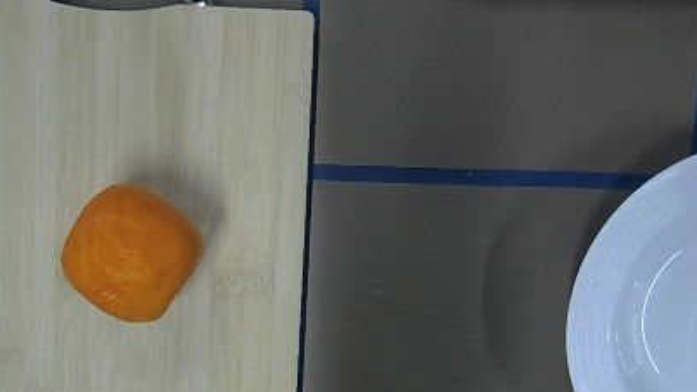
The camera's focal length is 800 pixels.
Please check if the orange's width goes beyond 4 cm. Yes or no?
yes
